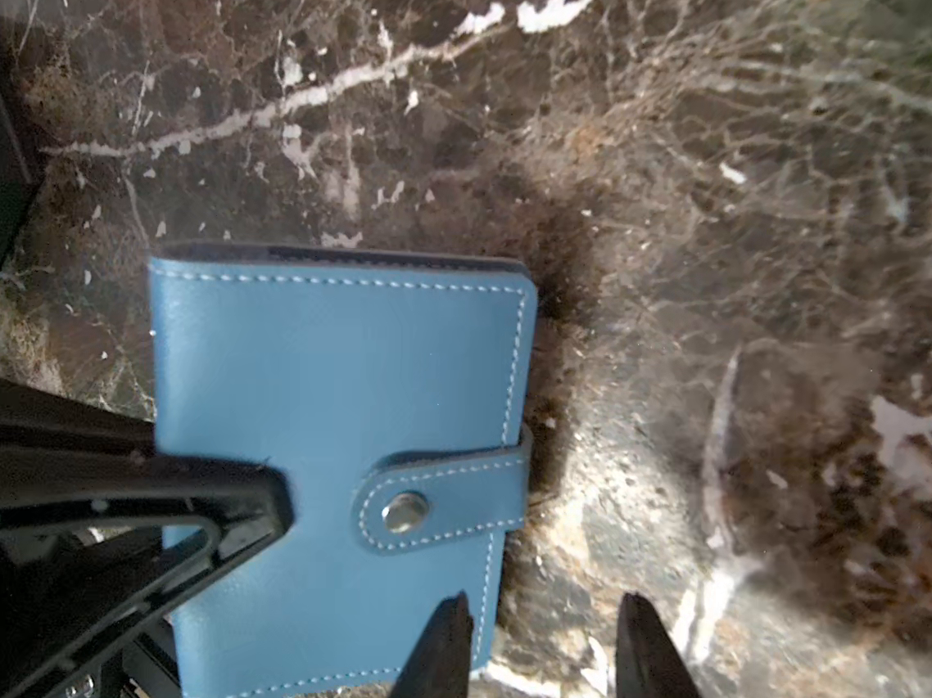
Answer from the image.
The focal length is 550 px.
| the slate-blue card holder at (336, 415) left/right of gripper | left |
| the slate-blue card holder approach depth from the fingertips (centimetres) | 3.4 |
| Cam-frame fingertip up/down to face the slate-blue card holder | up |
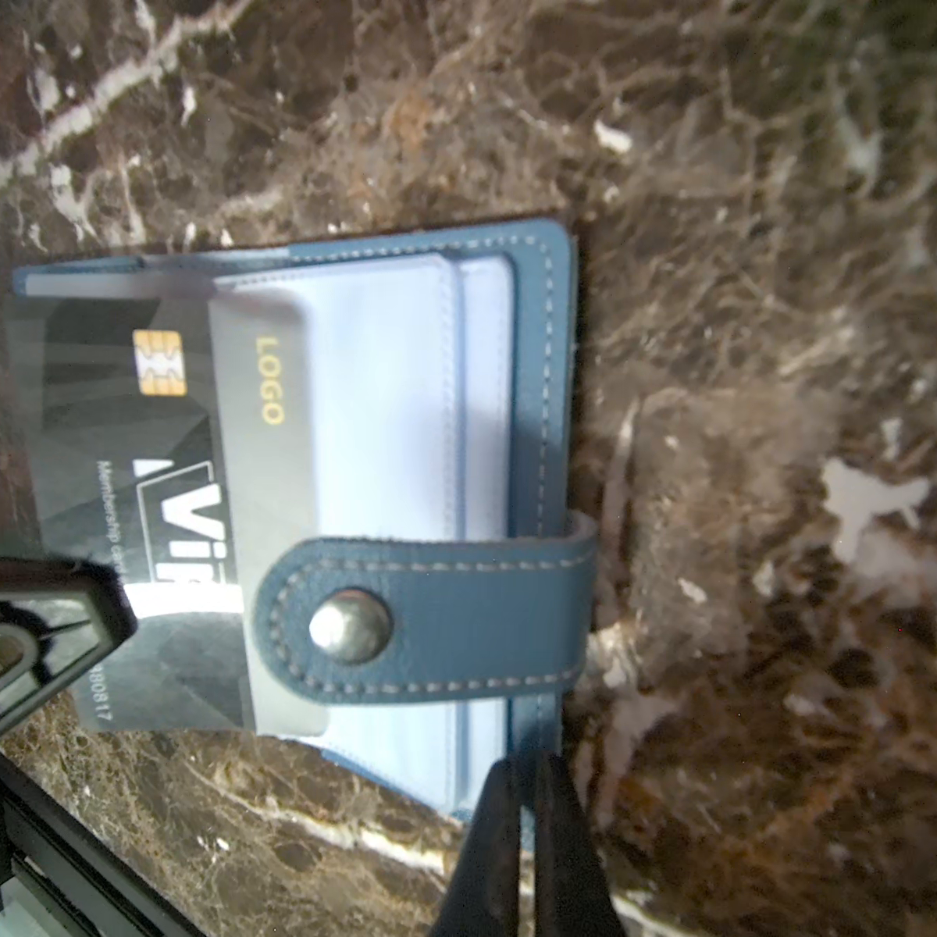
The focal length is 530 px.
| the black VIP credit card at (127, 454) left/right of gripper | left |
| the black VIP credit card at (127, 454) approach depth from the fingertips (centimetres) | 3.5 |
| Cam-frame fingertip up/down to face the slate-blue card holder at (541, 365) | up |
